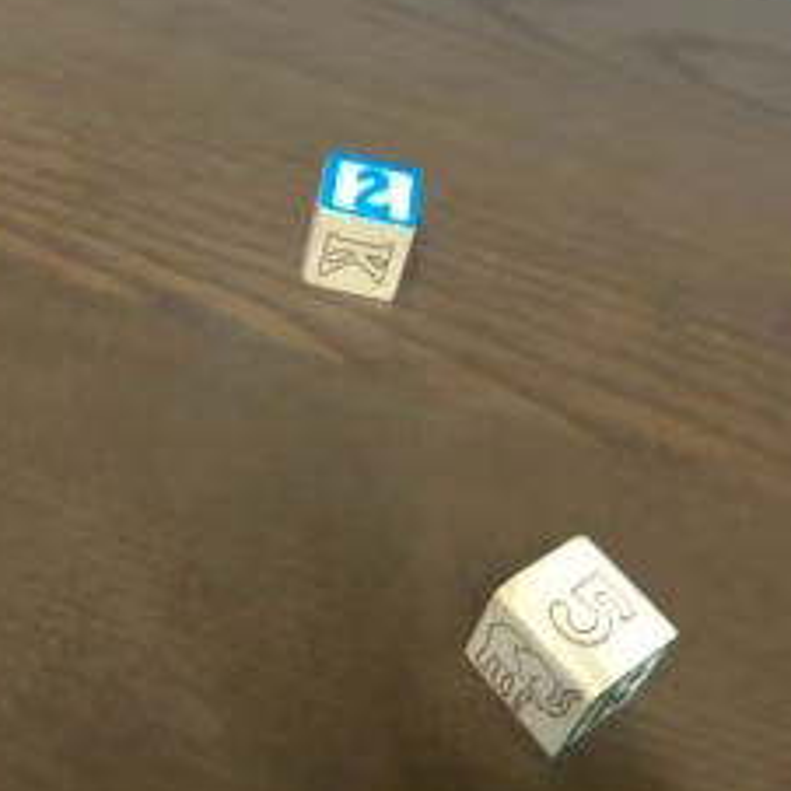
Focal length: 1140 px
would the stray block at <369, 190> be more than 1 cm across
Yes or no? yes
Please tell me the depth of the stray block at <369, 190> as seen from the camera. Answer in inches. 13 in, roughly.
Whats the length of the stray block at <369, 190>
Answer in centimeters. Maybe 4 cm.
